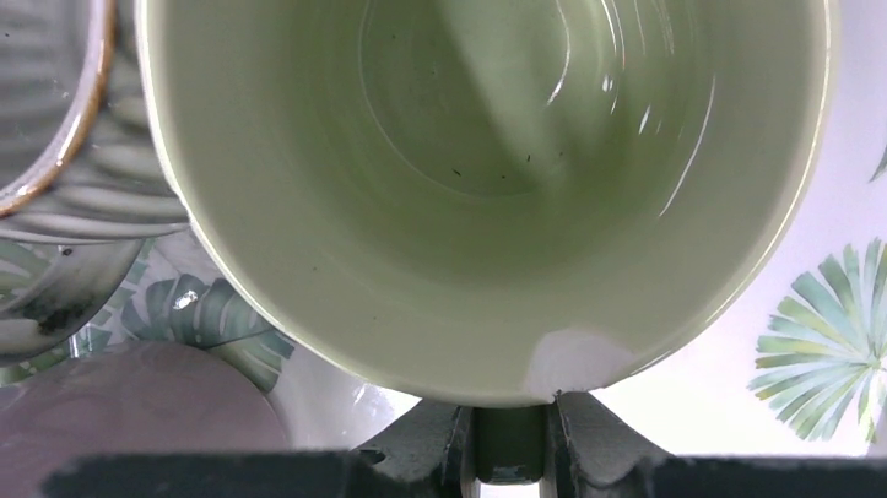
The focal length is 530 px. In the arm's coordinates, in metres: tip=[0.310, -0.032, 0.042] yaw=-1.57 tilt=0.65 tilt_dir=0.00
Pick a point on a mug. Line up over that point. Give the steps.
Mug: at (488, 180)
Spot straight below the gripper: (511, 355)
Gap right in the image ≈ -0.006 m
Gap up in the image ≈ 0.048 m
Image right, in the arm's axes = (cos(yaw), sin(yaw)) = (cos(-1.57), sin(-1.57)) = (0.001, -1.000)
Image up, in the arm's axes = (-sin(yaw), cos(yaw)) = (1.000, 0.001)
Move = gap right × image right + gap up × image up = -0.006 × (0.001, -1.000) + 0.048 × (1.000, 0.001) = (0.048, 0.006) m
Target = tip + move = (0.310, -0.032) + (0.048, 0.006) = (0.358, -0.026) m
Distance to move = √(0.048² + 0.006²) = 0.048 m
Lined up to begin with (within 0.02 m)? 0.048 ≥ 0.02, so no
